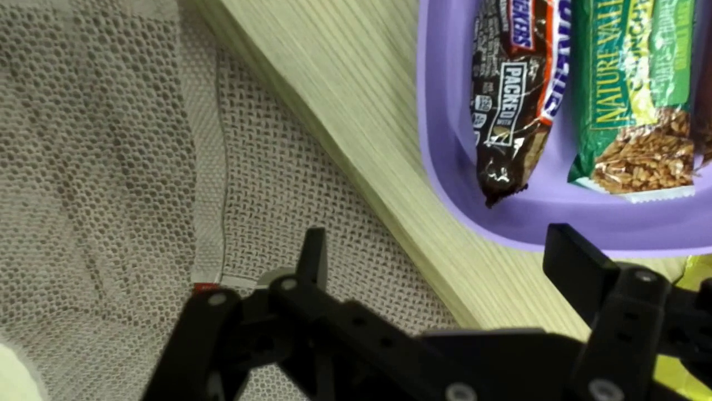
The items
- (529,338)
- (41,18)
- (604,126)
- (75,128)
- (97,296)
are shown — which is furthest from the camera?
(97,296)

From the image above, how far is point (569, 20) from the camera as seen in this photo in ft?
0.520

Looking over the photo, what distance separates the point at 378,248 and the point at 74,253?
19.3 cm

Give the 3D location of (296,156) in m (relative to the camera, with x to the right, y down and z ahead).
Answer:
(-0.032, -0.020, 0.204)

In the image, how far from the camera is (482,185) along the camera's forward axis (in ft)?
0.615

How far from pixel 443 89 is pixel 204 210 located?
0.144 m

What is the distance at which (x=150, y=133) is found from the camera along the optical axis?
220mm

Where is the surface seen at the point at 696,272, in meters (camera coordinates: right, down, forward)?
(0.182, 0.041, 0.219)

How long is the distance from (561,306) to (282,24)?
223mm

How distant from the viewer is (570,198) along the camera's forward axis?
214 millimetres

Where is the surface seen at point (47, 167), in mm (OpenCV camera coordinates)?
(-179, -16, 232)

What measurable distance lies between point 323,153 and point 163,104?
0.087m

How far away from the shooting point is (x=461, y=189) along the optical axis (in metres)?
0.203

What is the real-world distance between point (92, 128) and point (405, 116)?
0.170m

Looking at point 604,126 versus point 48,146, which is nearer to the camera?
point 604,126

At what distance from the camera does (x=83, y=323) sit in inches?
10.99

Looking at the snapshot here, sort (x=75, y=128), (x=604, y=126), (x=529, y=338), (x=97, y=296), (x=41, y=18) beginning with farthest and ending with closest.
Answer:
(x=97, y=296) → (x=75, y=128) → (x=41, y=18) → (x=604, y=126) → (x=529, y=338)

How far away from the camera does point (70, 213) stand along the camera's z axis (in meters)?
0.241

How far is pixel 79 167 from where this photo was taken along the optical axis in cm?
23.3

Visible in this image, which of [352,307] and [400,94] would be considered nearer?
[352,307]

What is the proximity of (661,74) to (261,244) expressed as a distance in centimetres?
20.7

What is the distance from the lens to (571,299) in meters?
0.138

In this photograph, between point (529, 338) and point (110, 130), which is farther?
point (110, 130)
